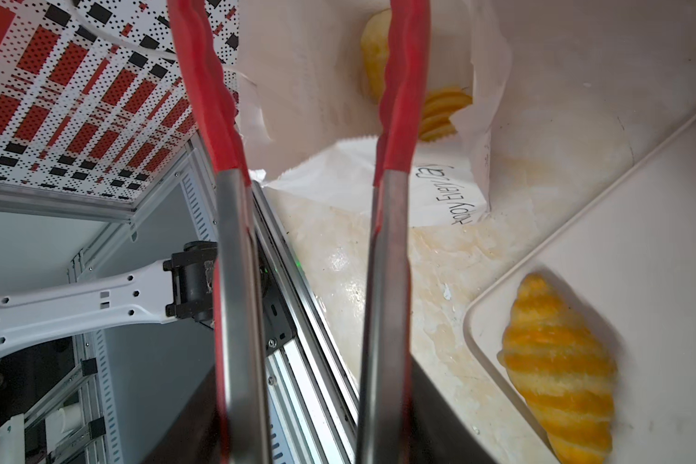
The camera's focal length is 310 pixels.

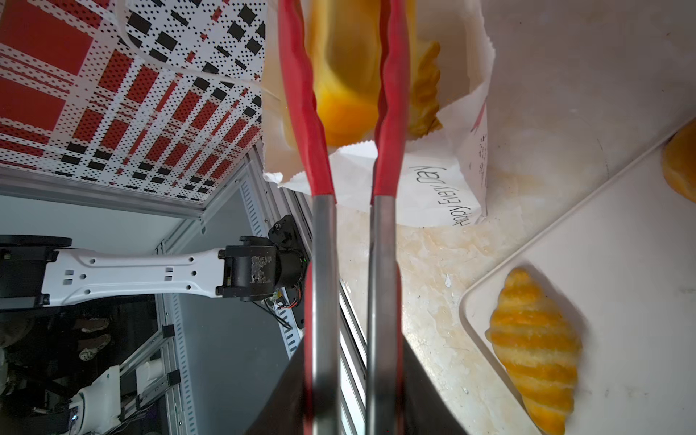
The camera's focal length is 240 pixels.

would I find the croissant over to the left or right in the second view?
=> Right.
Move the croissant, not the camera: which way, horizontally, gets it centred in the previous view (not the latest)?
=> Left.
